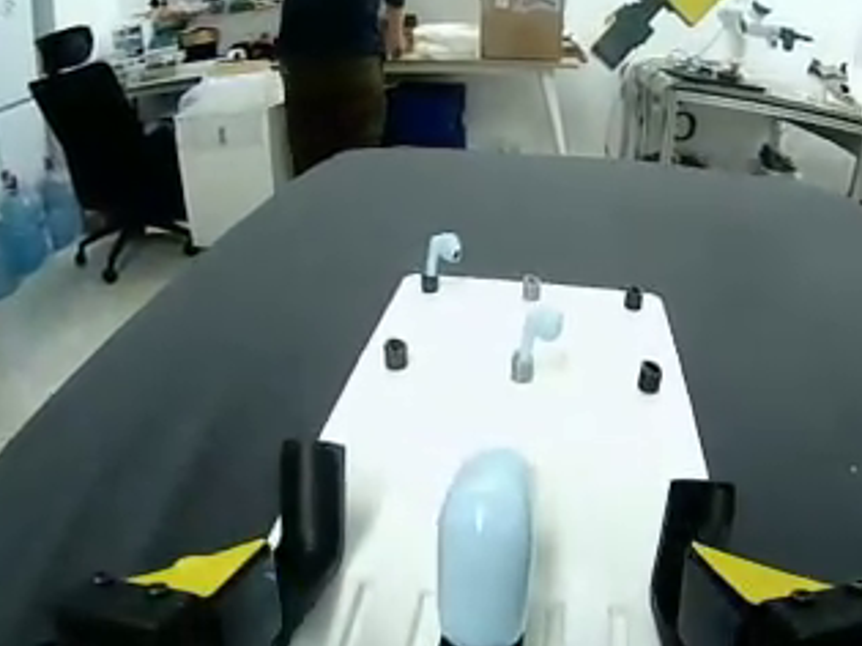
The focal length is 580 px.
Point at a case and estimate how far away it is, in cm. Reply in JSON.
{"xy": [488, 548], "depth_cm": 12.4}
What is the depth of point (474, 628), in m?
0.123
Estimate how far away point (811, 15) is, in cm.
240.0
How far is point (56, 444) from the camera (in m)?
0.223
